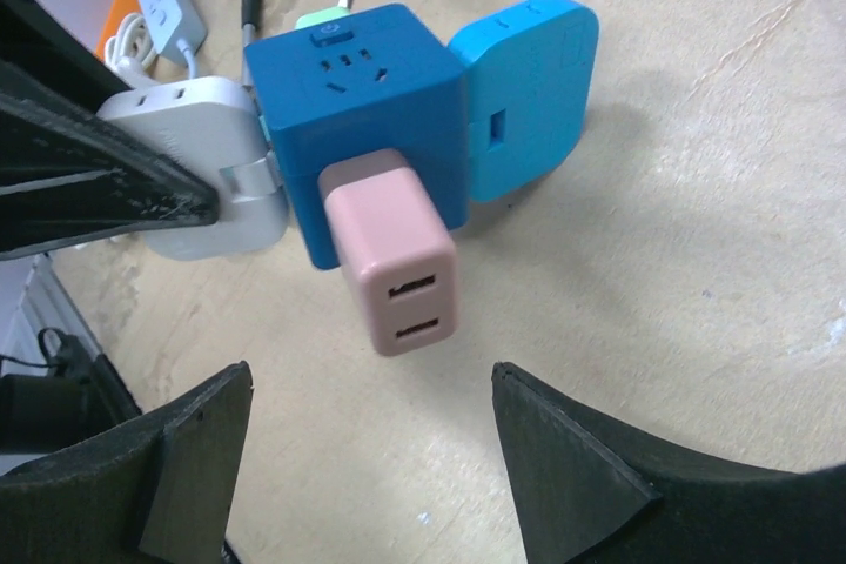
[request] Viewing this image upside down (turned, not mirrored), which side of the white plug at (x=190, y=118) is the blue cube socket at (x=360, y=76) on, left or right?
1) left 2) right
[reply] 1
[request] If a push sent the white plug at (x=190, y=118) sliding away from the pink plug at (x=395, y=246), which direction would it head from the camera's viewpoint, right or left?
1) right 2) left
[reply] 2
